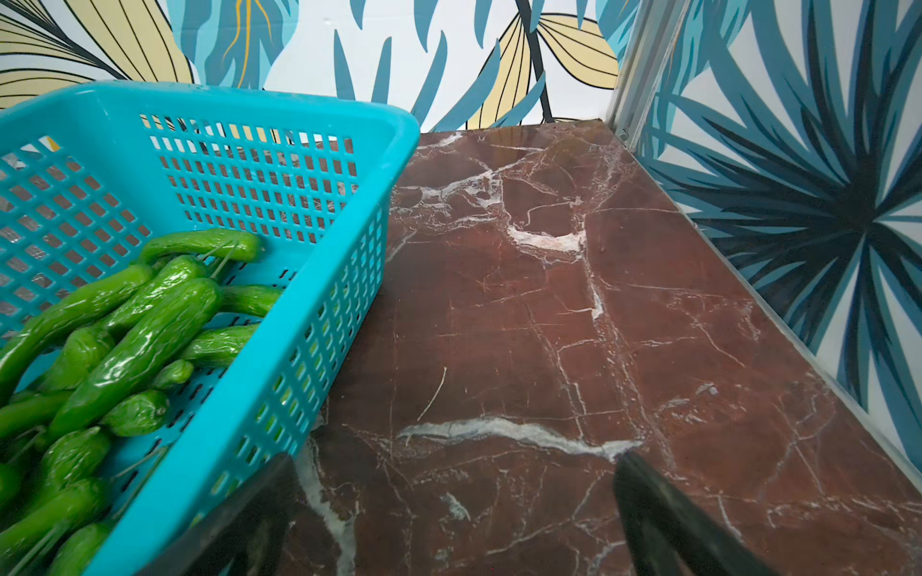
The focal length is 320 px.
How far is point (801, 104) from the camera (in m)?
0.233
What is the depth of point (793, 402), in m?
0.186
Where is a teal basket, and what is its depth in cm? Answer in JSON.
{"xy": [129, 162], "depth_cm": 24.3}
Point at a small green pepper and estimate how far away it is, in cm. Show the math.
Location: (225, 243)
Edge pixels: (144, 246), (260, 245)
Span in the image = √((260 - 144)² + (246 - 245)²) = 116 px
Actual span ≈ 8.4 cm
Depth = focal length × actual span / span in the image = 320 × 8.4 / 116 = 23.2 cm
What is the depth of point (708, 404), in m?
0.186
